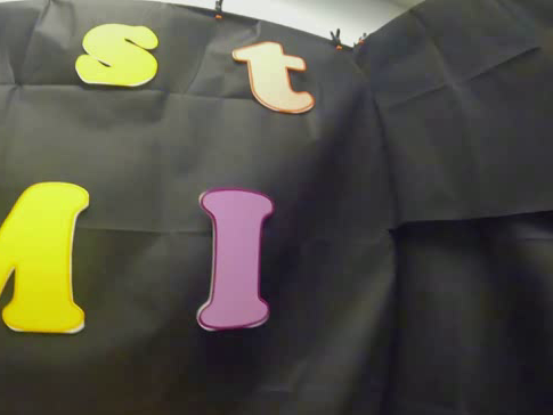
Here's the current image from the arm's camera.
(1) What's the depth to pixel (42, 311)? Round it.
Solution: 52 centimeters
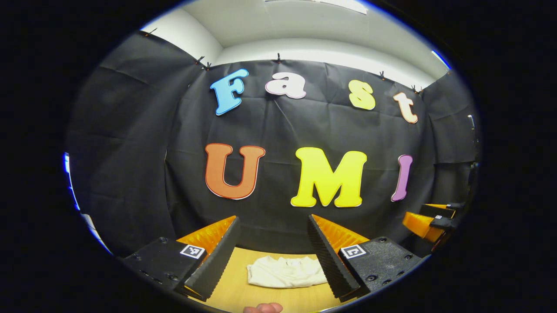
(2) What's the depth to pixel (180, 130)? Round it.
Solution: 61 centimeters
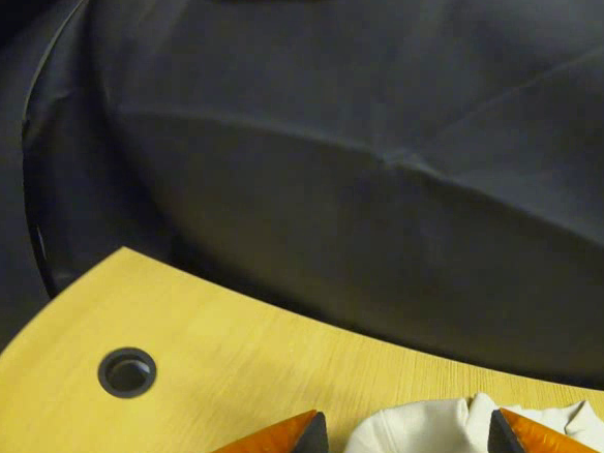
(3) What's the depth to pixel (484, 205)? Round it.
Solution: 20 centimeters
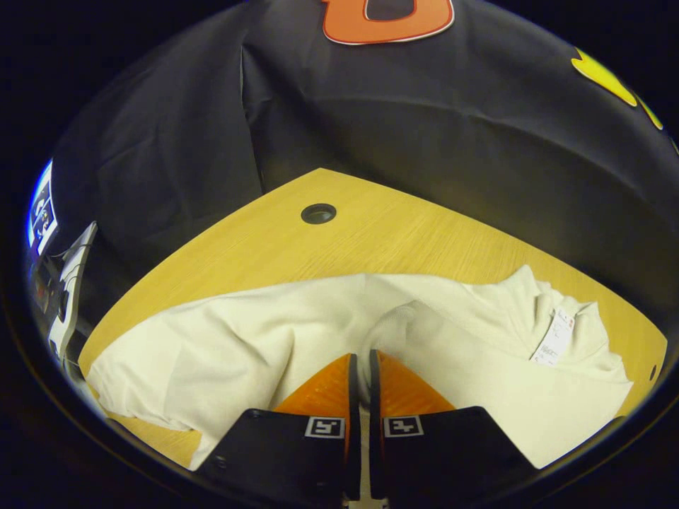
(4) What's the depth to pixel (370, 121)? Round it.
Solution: 30 centimeters
